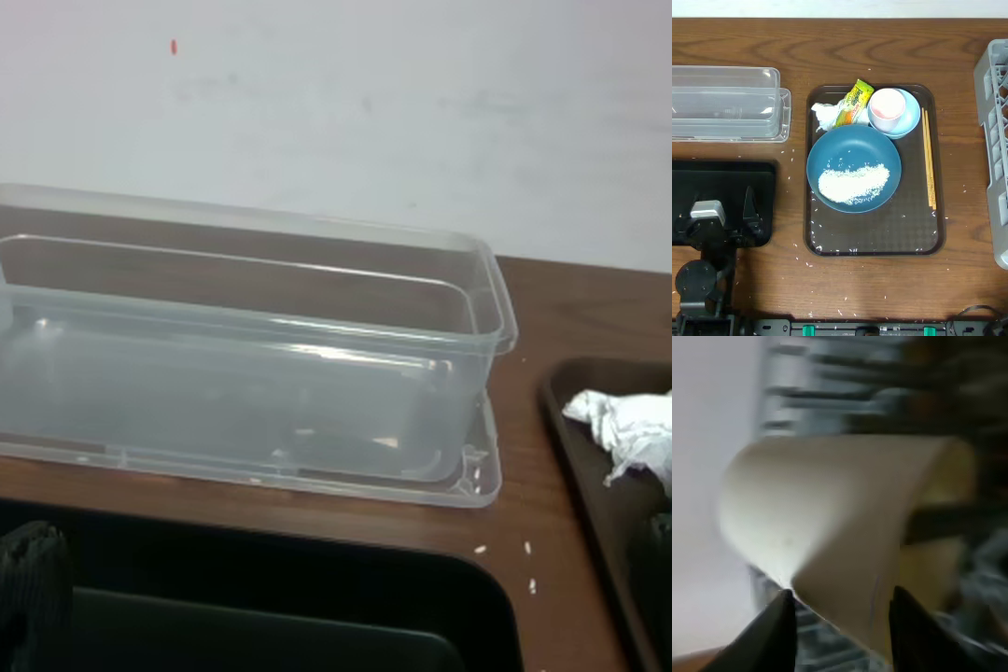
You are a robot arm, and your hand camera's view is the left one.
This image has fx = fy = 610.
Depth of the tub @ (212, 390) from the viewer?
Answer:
12.2 in.
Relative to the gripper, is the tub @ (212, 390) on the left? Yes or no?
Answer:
Yes.
